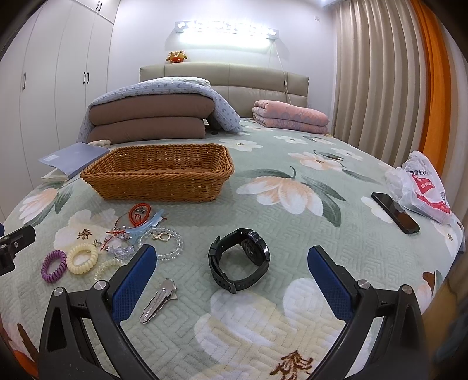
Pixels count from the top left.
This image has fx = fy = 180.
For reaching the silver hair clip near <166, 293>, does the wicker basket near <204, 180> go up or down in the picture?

Down.

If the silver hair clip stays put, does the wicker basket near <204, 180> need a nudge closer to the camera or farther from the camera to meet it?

Closer.

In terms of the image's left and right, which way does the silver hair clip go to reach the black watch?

Right.

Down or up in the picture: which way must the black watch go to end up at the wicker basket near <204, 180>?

Up.

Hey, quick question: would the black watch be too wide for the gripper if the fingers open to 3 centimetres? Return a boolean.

True

